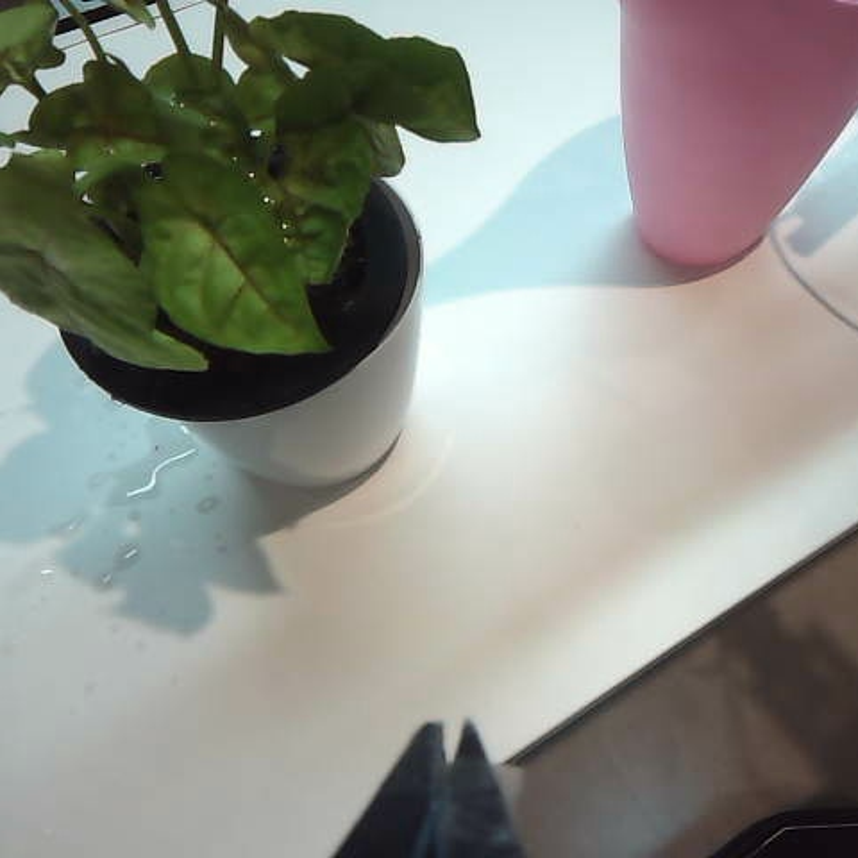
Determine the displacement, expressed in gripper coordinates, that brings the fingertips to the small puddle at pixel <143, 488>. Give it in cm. Left by 19.0 centimeters; down by 14.8 centimeters; forward by 28.4 centimeters.
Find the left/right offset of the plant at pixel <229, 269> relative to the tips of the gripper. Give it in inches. Left by 3.1 inches.
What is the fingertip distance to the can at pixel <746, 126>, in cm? Approx. 35.0 centimeters.
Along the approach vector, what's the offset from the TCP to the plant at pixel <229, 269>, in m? Approx. 0.165 meters.
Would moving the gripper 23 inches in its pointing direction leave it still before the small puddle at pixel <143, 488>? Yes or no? No.
